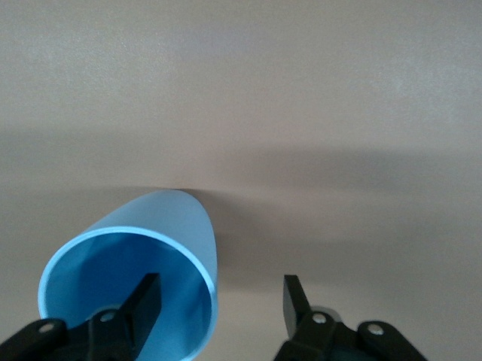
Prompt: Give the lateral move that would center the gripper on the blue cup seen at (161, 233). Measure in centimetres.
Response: Left 2.3 cm.

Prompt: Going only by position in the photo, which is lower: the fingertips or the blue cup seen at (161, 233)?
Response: The fingertips.

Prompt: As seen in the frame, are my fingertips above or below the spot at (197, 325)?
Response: Above.

